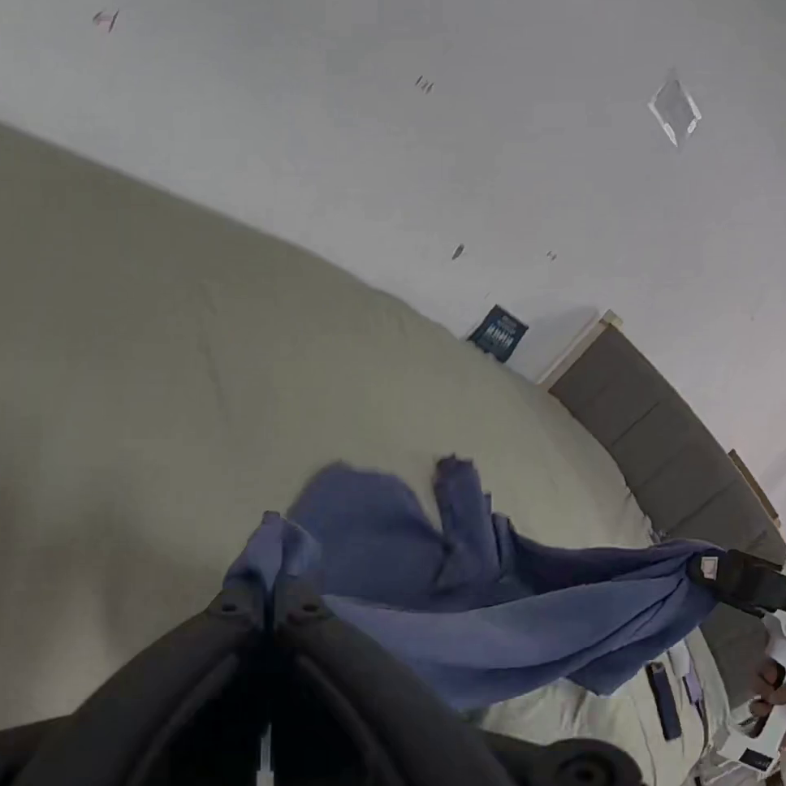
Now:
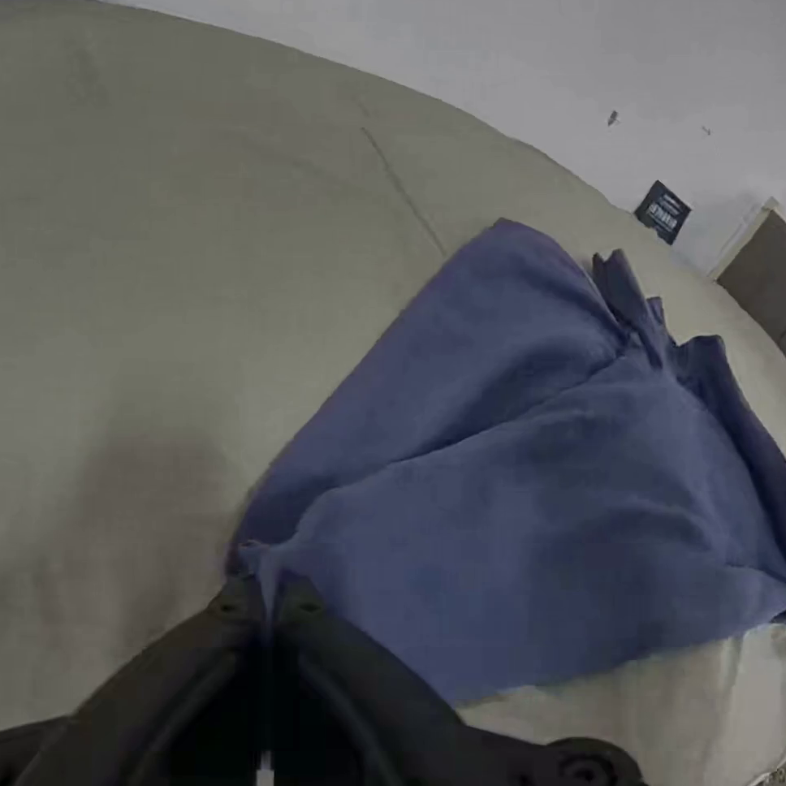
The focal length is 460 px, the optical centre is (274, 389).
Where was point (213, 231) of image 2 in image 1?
[53, 592]
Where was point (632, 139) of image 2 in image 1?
[473, 266]
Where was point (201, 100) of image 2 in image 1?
[32, 329]
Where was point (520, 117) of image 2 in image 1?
[366, 252]
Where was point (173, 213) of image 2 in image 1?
[11, 571]
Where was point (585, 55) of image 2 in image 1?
[439, 191]
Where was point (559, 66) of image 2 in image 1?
[412, 202]
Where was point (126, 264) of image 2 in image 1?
out of view
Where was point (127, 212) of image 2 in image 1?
out of view
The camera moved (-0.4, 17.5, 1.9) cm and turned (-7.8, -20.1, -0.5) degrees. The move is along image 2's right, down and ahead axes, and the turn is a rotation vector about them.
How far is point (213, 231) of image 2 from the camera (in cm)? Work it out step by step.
Match in image 1: (53, 592)
Lens distortion: too large to triangulate
Depth by eye ≈ 25.6 cm
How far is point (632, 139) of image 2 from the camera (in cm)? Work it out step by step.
Match in image 1: (473, 266)
Lens distortion: too large to triangulate
Depth by eye ≈ 81.1 cm
